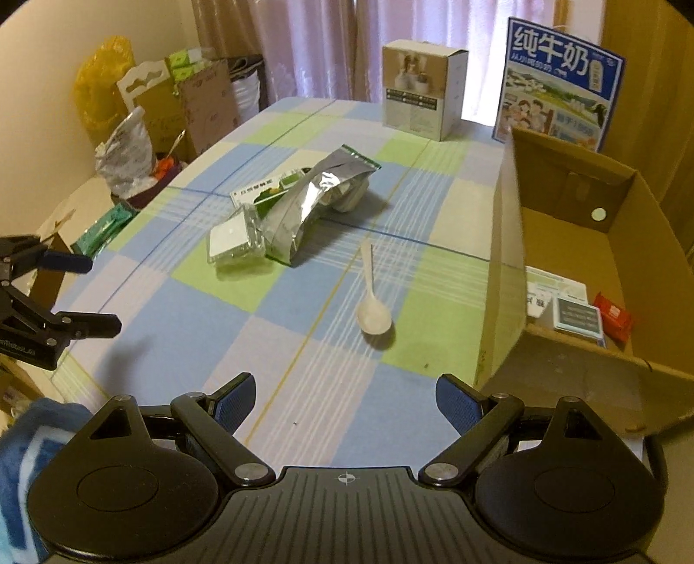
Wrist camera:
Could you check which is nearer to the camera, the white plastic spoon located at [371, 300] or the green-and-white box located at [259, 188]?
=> The white plastic spoon.
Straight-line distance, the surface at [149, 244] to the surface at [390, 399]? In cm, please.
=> 41.5 cm.
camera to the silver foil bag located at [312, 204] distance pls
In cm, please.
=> 36.8 cm.
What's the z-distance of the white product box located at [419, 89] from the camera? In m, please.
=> 0.500 m.
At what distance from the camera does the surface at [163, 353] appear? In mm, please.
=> 319 mm.
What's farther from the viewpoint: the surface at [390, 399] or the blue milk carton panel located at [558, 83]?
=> The blue milk carton panel located at [558, 83].
